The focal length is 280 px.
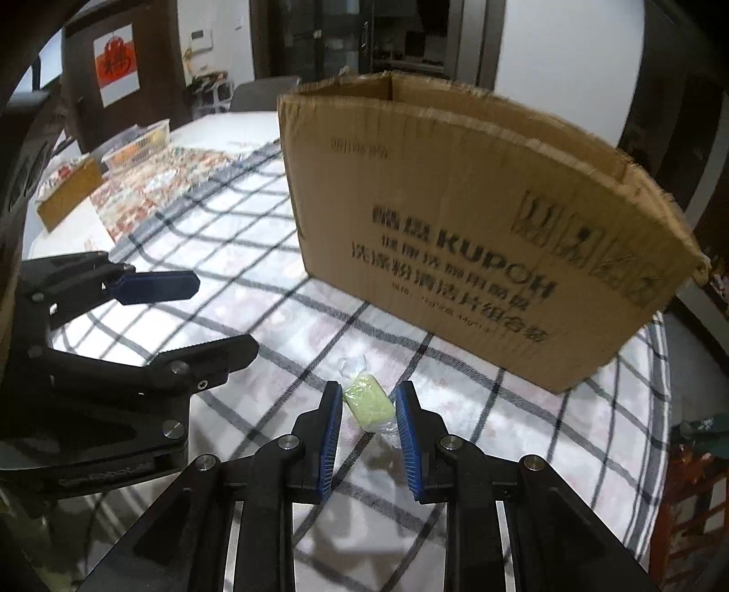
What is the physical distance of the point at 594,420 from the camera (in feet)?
0.522

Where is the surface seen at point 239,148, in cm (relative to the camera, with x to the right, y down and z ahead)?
(-27.0, -34.5, 46.6)

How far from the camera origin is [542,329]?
0.455 ft

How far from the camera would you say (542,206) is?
3.64 inches

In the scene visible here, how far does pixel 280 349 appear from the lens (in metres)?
0.198

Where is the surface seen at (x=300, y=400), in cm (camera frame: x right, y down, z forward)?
(-4.6, 5.8, 17.6)

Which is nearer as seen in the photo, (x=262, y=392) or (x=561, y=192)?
(x=561, y=192)

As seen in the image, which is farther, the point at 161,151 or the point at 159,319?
the point at 161,151

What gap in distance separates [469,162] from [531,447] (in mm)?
178

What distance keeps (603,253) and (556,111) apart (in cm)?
125.9

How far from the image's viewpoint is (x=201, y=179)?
384 mm

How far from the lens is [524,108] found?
6.11 inches

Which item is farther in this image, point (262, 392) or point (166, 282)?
point (262, 392)

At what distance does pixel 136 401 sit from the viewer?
2.55 inches

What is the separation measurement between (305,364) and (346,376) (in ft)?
0.099

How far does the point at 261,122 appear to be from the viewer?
59.4cm

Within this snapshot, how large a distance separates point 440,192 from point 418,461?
108 mm
